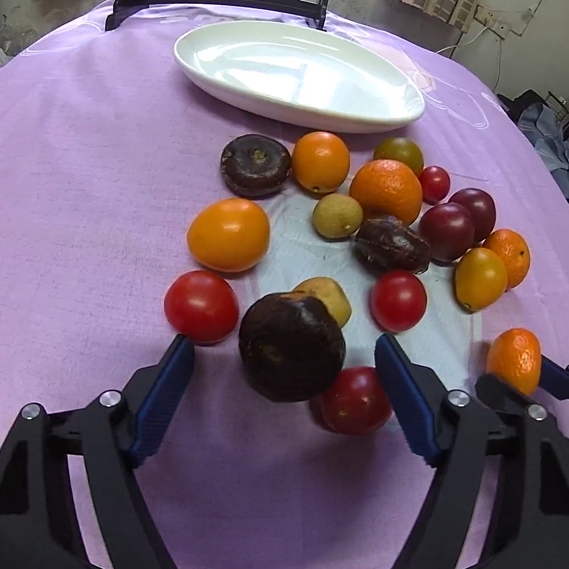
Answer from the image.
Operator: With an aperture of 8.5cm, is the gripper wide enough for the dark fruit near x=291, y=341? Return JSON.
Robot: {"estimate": true}
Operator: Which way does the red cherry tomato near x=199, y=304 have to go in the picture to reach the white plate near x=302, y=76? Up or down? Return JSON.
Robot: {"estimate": "up"}
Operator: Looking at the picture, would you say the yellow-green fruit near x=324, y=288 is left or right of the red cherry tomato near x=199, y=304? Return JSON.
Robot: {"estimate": "right"}
